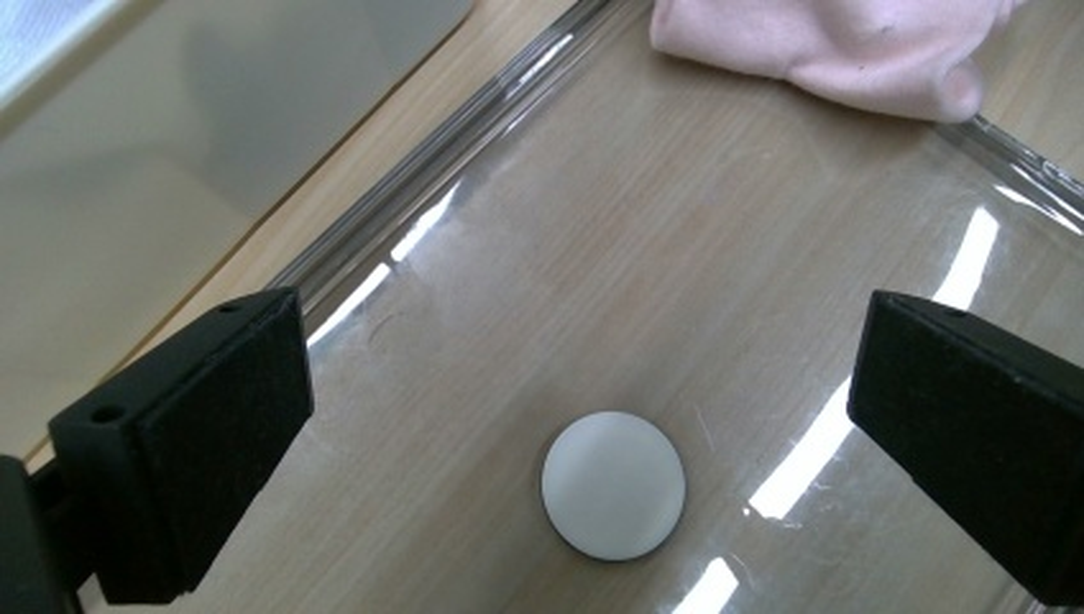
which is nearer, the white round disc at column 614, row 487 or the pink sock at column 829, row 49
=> The white round disc.
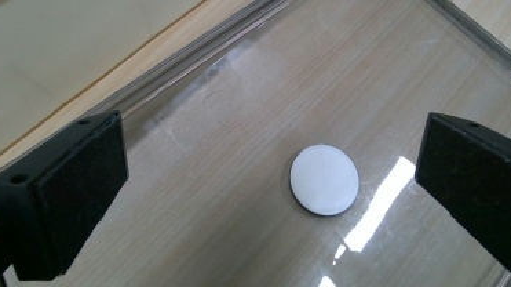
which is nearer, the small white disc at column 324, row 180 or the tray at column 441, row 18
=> The small white disc.
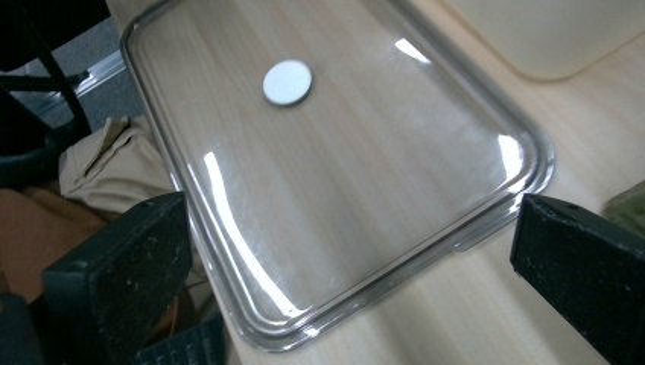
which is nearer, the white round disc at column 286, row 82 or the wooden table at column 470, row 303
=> The wooden table.
